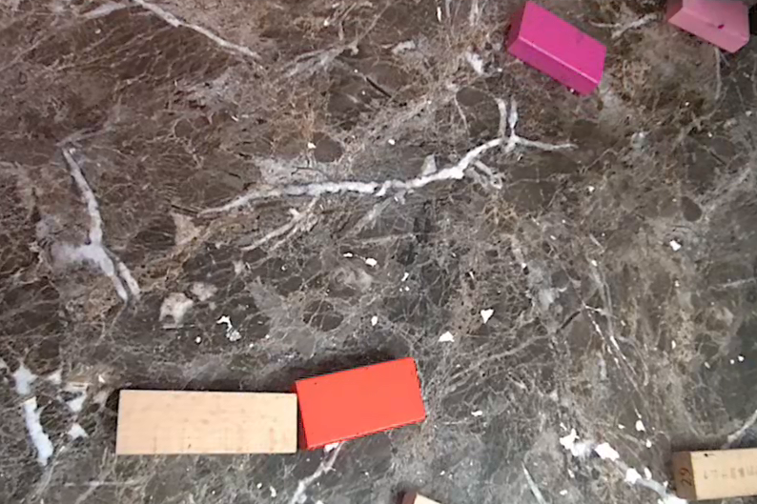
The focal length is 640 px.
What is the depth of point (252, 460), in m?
0.291
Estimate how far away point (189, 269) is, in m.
0.299
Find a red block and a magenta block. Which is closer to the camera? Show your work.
Red block: at (356, 402), depth: about 29.9 cm
Magenta block: at (546, 45), depth: about 38.7 cm
Compare the depths: 29.9 < 38.7
Answer: red block
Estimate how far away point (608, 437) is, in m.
0.362
